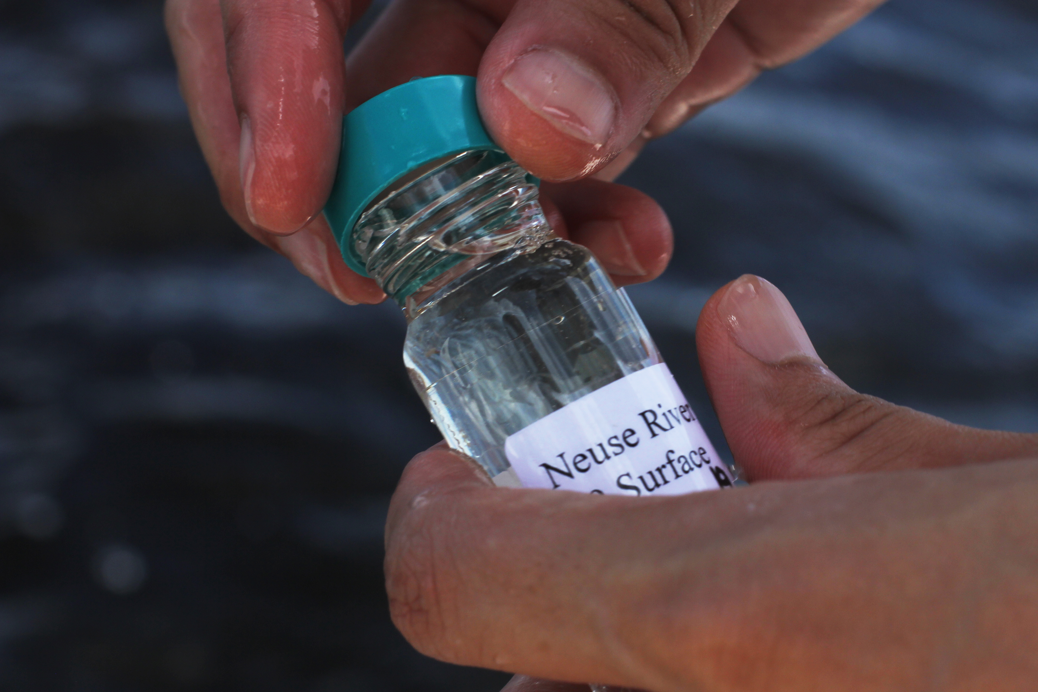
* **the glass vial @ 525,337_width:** 26 millimeters
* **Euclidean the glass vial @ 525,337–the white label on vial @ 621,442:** 19 millimeters
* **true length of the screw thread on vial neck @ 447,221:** 22 millimeters
